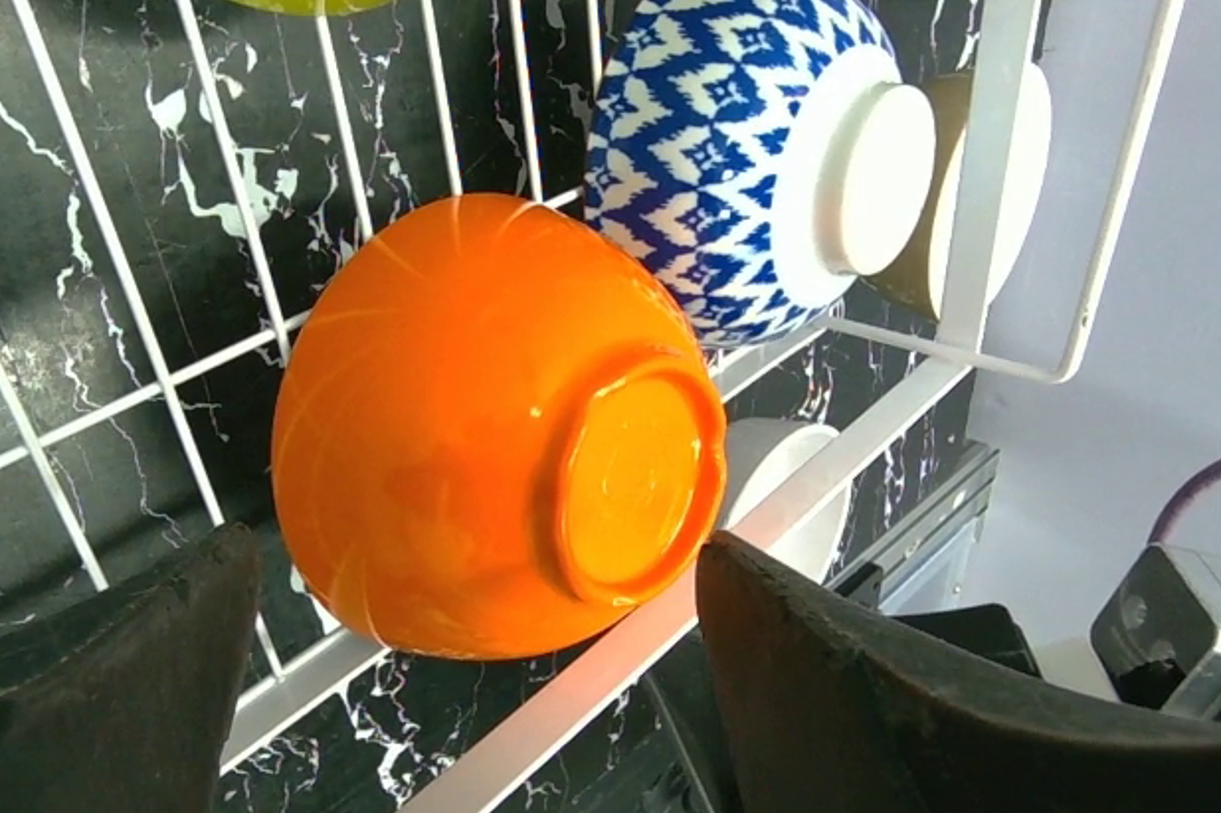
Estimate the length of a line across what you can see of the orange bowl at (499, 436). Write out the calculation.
True size ≈ 10.1 cm
Edge pixels: (295, 565), (676, 305)
Apparent size = sqrt((676 - 295)^2 + (565 - 305)^2) = 461 px
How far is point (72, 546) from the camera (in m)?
0.213
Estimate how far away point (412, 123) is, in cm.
24.0
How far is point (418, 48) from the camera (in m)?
0.234
